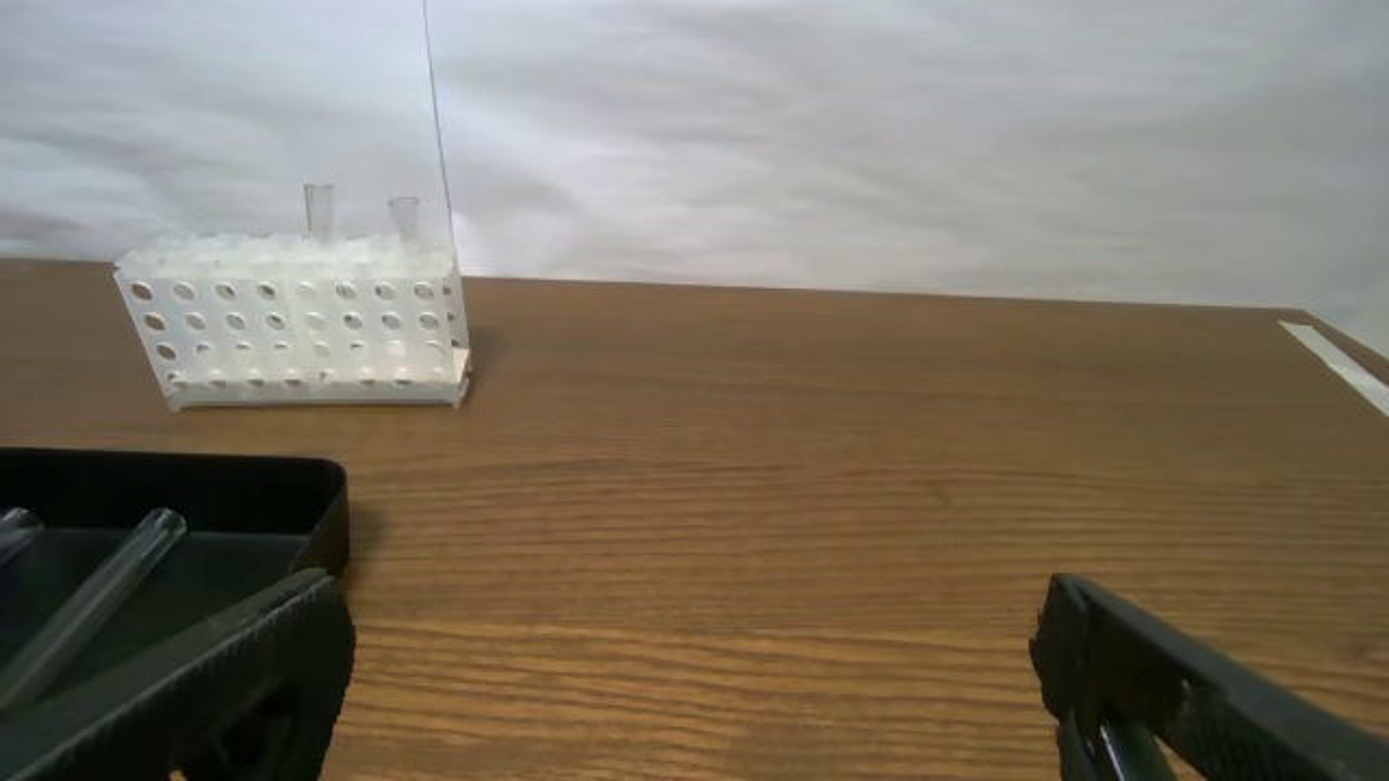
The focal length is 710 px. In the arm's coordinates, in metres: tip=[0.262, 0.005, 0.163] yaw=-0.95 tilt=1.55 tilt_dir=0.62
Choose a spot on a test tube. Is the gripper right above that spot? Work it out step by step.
Test tube: pixel (51, 649)
Where the gripper would land: below the image
Error right in the image ≈ -0.248 m
Error up in the image ≈ 0.115 m
Image right, in the arm's axes = (cos(yaw), sin(yaw)) = (cos(-0.95), sin(-0.95)) = (0.582, -0.813)
Image up, in the arm's axes = (-sin(yaw), cos(yaw)) = (0.813, 0.582)
Move = error right × image right + error up × image up = -0.248 × (0.582, -0.813) + 0.115 × (0.813, 0.582) = (-0.051, 0.269) m
Target = tip + move = (0.262, 0.005) + (-0.051, 0.269) = (0.211, 0.274) m
Distance to move = √((-0.051)² + 0.269²) = 0.274 m
Lined up (within 0.02 m)? 0.274 ≥ 0.02, so no
